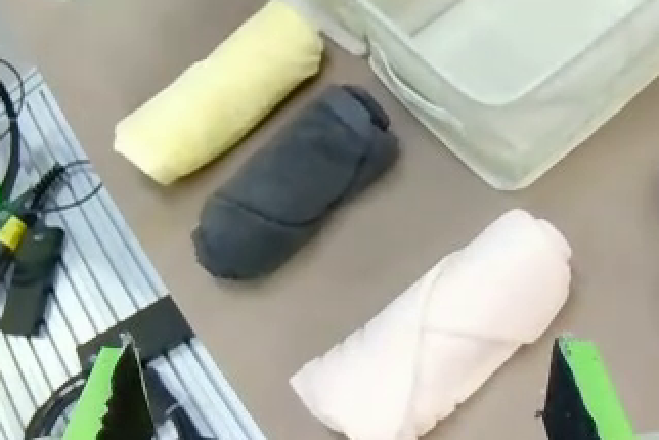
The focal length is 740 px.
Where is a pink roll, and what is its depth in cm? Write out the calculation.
Pixel: (436, 332)
Edges: (332, 429), (559, 232)
Apparent span = √((559 − 332)² + (429 − 232)²) = 301 px
True span ≈ 22.1 cm
Depth = focal length × true span ÷ apparent span = 740 × 22.1 ÷ 301 = 54.3 cm
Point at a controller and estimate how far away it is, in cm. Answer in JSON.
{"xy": [31, 281], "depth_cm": 89.3}
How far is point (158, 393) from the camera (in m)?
0.768
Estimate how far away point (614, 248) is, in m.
0.592
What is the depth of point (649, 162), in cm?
62.4
